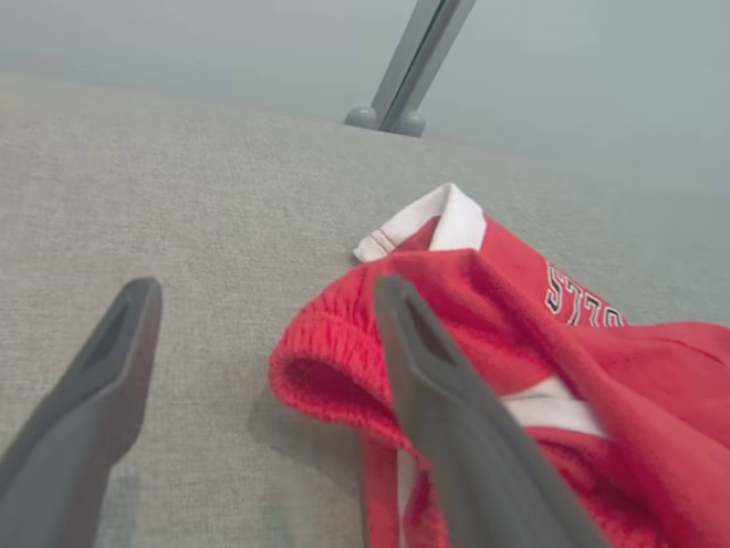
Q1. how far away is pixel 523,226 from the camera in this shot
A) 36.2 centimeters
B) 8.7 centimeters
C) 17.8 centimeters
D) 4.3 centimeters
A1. A

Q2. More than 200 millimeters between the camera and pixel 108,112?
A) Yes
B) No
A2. A

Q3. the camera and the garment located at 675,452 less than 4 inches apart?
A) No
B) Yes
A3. A

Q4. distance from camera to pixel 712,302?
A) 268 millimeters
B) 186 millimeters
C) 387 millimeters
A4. C

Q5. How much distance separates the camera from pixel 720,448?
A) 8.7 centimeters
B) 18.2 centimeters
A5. B

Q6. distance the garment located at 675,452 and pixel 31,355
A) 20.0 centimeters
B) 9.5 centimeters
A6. A

